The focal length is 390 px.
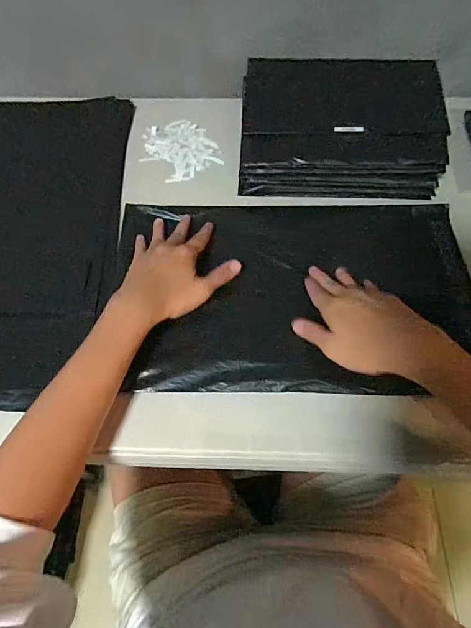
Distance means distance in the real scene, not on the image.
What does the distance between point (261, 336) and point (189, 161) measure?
32.5cm

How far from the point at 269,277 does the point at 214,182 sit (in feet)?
0.643

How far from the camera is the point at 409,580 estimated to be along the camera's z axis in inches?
17.78

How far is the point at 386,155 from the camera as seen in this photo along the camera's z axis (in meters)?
0.534

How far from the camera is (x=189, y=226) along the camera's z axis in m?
0.525

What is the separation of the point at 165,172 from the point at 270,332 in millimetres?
319

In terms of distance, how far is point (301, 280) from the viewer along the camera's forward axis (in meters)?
0.481

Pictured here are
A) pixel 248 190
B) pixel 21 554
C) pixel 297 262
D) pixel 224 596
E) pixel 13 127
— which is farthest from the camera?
pixel 13 127

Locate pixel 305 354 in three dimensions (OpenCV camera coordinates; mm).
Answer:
(76, 44, 422)

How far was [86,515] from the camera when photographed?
101.1cm

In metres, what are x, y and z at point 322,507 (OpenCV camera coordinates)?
(0.120, 0.267, 0.540)

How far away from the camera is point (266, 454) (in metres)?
0.414

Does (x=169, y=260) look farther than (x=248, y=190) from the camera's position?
No

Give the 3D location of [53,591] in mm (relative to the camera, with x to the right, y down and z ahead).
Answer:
(-133, 202, 285)

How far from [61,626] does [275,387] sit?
0.261m

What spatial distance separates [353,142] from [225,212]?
7.98 inches

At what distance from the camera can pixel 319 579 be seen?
1.302ft

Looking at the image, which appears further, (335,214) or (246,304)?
(335,214)

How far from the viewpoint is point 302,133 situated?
548mm

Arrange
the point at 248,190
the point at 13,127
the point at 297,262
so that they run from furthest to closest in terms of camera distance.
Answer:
the point at 13,127 → the point at 248,190 → the point at 297,262

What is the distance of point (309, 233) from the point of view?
0.528 meters

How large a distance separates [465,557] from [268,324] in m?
1.123

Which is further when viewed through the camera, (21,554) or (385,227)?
(385,227)
